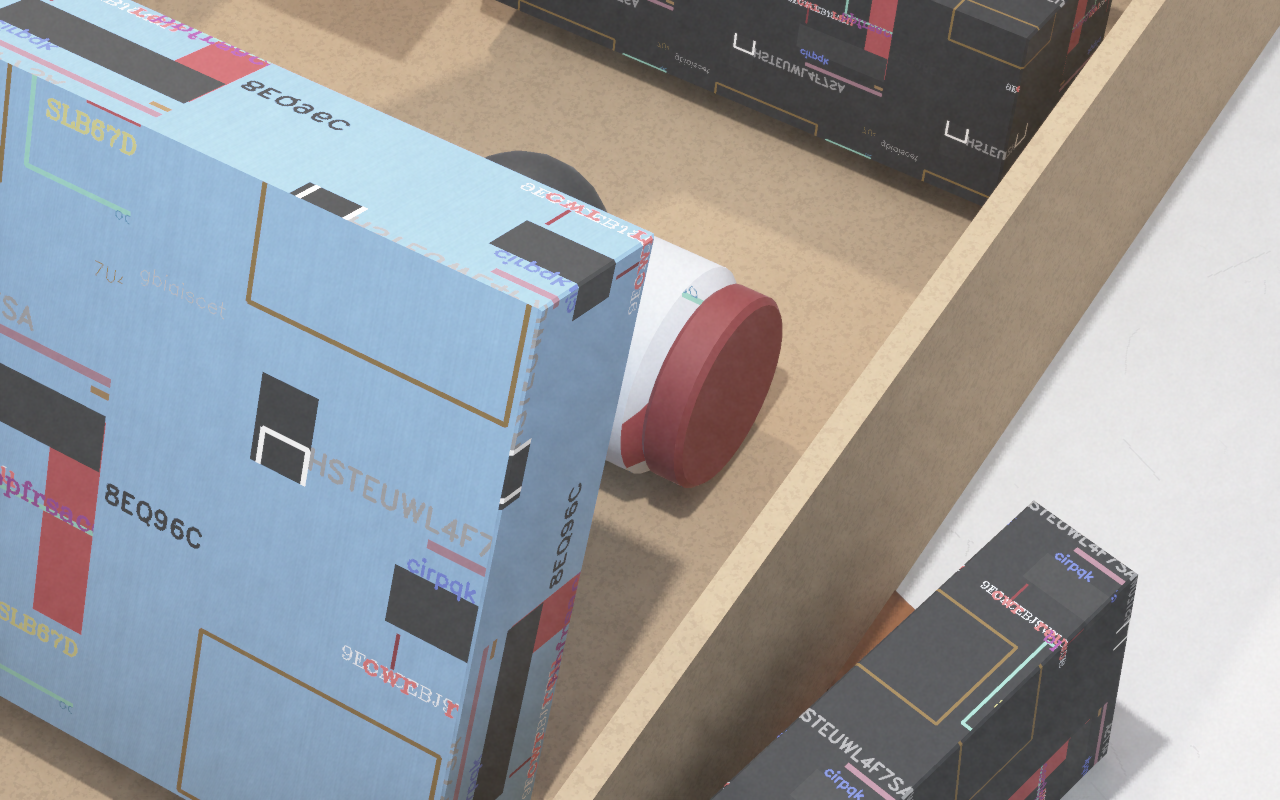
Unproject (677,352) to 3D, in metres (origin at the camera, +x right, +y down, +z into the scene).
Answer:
(0.012, -0.015, 0.925)

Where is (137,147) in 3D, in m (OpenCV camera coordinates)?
(-0.134, -0.068, 0.794)

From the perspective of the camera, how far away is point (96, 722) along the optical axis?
2.911 feet

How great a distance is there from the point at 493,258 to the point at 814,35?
0.953ft

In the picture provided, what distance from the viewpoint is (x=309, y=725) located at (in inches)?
33.17

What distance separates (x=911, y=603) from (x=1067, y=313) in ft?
0.398

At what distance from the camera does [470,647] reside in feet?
2.627

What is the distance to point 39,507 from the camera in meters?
0.865

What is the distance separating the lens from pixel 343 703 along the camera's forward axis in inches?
32.78

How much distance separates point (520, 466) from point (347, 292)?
0.064 metres

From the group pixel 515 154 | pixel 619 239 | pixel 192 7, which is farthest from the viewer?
pixel 192 7

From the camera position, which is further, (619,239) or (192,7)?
(192,7)

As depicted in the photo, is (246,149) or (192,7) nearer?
(246,149)

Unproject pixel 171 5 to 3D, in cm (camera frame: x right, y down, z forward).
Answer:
(-17.7, -14.9, 112.3)

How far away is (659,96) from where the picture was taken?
3.561 ft

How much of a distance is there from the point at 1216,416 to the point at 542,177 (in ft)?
0.827

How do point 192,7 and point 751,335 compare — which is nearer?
point 751,335

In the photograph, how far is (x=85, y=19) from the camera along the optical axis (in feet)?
2.751

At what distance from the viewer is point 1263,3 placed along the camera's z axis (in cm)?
106.4

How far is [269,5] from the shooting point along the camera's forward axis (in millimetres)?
1121

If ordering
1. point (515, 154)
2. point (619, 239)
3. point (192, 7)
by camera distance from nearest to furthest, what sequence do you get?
1. point (619, 239)
2. point (515, 154)
3. point (192, 7)

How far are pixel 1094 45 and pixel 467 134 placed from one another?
22.7cm

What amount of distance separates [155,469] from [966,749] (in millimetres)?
239
